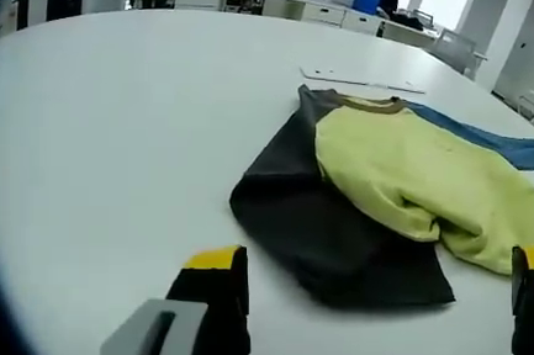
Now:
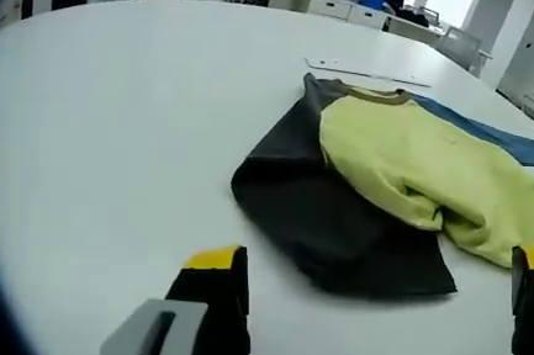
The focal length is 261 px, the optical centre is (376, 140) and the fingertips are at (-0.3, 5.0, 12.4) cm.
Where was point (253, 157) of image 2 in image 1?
[250, 174]
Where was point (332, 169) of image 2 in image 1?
[329, 183]
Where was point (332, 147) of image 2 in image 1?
[328, 161]
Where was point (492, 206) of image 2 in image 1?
[489, 213]
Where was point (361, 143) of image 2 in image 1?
[357, 154]
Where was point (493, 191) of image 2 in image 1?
[489, 196]
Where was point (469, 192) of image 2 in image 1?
[465, 203]
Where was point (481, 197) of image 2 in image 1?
[477, 207]
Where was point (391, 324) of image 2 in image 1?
[391, 334]
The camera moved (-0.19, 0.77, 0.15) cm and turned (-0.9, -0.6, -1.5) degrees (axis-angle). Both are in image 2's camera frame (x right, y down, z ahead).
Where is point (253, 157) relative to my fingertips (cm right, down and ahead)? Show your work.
Match in image 1: (250, 174)
Lens distortion: too large to triangulate
Depth by eye: about 19.4 cm
Right of the camera: about -10.0 cm
Down from the camera: about 1.4 cm
From the fingertips = (right, down, depth) - fingertips = (-10.0, 1.4, 19.4) - (-0.3, 5.0, 12.4) = (-9.7, -3.6, 7.0) cm
Is that point where the fingertips would close? no
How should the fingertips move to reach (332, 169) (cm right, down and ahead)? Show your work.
Match in image 1: (329, 183)
Lens distortion: small
Corrected for the turn = (329, 183) rotated by (0.9, 0.6, 1.5) degrees = (331, 178)
Parallax in y = 178 - 169 = 9 px, too small to triangulate
Depth by eye: about 22.7 cm
Right of the camera = (x - centre x) * depth / focal length = (332 - 376) * 22.7 / 261 = -3.8 cm
Down from the camera = (y - centre y) * depth / focal length = (169 - 140) * 22.7 / 261 = 2.5 cm
From the fingertips = (right, down, depth) - fingertips = (-3.8, 2.5, 22.7) - (-0.3, 5.0, 12.4) = (-3.5, -2.5, 10.3) cm
Is that point where the fingertips would close? no
